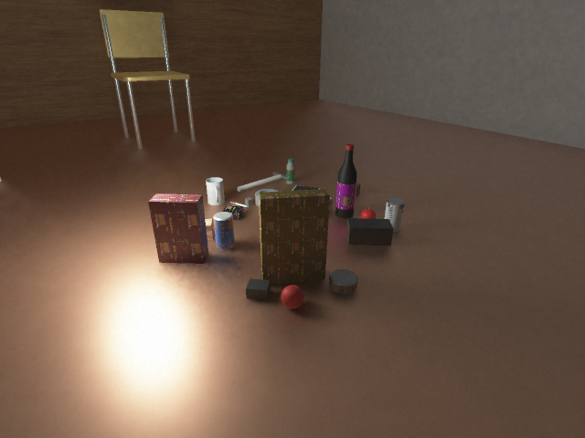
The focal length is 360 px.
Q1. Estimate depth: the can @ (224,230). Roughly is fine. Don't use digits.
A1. one hundred twenty-three centimetres

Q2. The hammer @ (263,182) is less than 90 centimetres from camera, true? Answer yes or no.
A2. no

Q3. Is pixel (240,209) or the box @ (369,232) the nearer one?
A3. the box @ (369,232)

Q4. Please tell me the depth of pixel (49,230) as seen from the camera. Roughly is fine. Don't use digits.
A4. one hundred thirty-eight centimetres

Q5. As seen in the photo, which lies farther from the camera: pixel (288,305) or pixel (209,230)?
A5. pixel (209,230)

